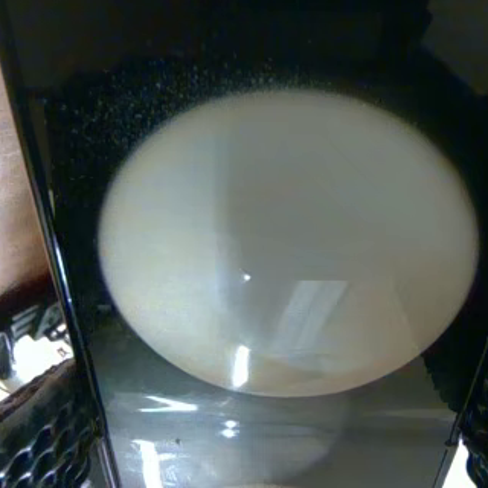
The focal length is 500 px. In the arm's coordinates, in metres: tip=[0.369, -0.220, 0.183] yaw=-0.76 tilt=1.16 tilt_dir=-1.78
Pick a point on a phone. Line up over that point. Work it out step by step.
Phone: at (296, 99)
Going straight down, the gripper lands at: (283, 389)
Error right in the image ≈ 0.031 m
Error up in the image ≈ 0.043 m
Image right, in the arm's axes = (cos(yaw), sin(yaw)) = (cos(-0.76), sin(-0.76)) = (0.725, -0.689)
Image up, in the arm's axes = (-sin(yaw), cos(yaw)) = (0.689, 0.725)
Move = error right * image right + error up * image up = 0.031 * (0.725, -0.689) + 0.043 * (0.689, 0.725) = (0.052, 0.010) m
Goal = tip + move = (0.369, -0.220) + (0.052, 0.010) = (0.421, -0.210) m
Distance to move = sqrt(0.052^2 + 0.010^2) = 0.053 m
Lined up to begin with (within 0.02 m)? 0.053 >= 0.02, so no
